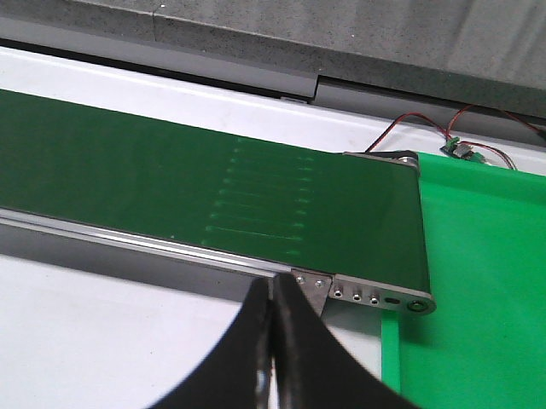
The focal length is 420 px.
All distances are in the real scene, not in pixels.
Operator: I'm wondering how far point 51,192 is from point 104,298.
Robot: 10.1 cm
Operator: Distance from camera: which is greater, point 104,298 or point 487,160?
Robot: Point 487,160 sits farther back.
Operator: Which is the more faraway one, point 51,192 or point 467,163?
Robot: The more distant is point 467,163.
Operator: Depth to point 39,210, please.
Robot: Point 39,210 sits about 33.9 cm away.
Operator: Depth reading at point 65,198?
Robot: The camera is 35.0 cm from point 65,198.
Operator: What's the range from the camera to point 342,227?
Robot: Approximately 36.0 cm.
Operator: Taking depth into account, what's the distance between point 487,160 and point 342,227?
Robot: Around 30.4 cm, point to point.
